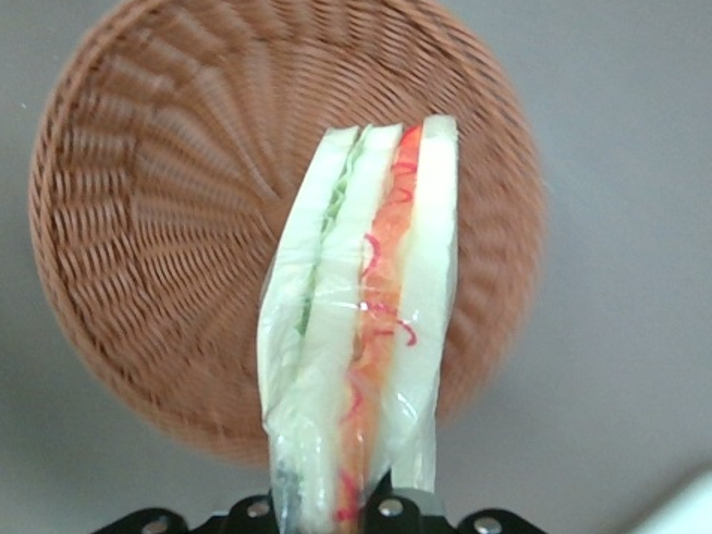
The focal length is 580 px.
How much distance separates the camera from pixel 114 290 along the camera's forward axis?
0.37 metres

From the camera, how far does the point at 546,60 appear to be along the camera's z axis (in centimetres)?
35.3

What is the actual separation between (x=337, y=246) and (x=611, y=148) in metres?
0.27

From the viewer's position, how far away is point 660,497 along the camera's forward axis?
0.39 meters

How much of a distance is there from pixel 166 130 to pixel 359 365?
286 mm

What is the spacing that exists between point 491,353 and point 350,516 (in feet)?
0.72

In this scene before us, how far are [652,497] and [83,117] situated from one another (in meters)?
0.44

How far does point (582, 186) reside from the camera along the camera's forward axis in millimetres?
362

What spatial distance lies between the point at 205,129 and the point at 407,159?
225 mm

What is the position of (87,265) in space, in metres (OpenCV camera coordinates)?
(-0.164, -0.001, 0.363)

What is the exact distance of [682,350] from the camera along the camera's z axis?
37.1cm

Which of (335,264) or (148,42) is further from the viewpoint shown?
(148,42)

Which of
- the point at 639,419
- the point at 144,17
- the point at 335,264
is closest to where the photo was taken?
the point at 335,264

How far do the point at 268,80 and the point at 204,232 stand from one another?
10.4 centimetres

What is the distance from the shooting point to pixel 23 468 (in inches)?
17.07

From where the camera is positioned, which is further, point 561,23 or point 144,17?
point 561,23

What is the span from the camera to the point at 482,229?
345 millimetres

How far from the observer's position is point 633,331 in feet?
1.22

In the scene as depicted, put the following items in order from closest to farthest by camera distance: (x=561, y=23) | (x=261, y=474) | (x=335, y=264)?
(x=335, y=264) → (x=561, y=23) → (x=261, y=474)

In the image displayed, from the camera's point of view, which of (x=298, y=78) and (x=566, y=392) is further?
(x=566, y=392)

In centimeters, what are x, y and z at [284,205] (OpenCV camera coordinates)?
(-4.4, -3.8, 36.8)

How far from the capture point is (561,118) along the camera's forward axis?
1.172 ft

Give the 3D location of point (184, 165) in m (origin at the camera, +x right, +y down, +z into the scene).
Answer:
(-0.108, -0.064, 0.374)
